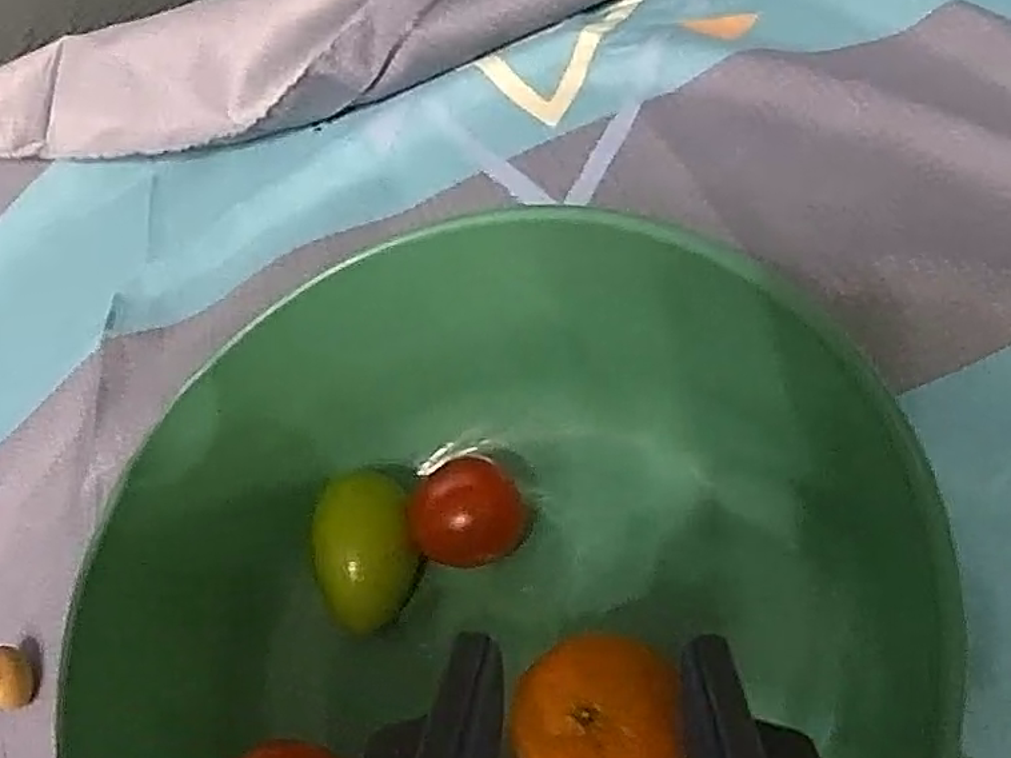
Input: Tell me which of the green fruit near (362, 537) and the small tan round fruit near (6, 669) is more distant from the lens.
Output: The small tan round fruit is the more distant one.
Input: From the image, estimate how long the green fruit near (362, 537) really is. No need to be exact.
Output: I'd guess 2 in.
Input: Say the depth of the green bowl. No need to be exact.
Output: I'd say 8 in.
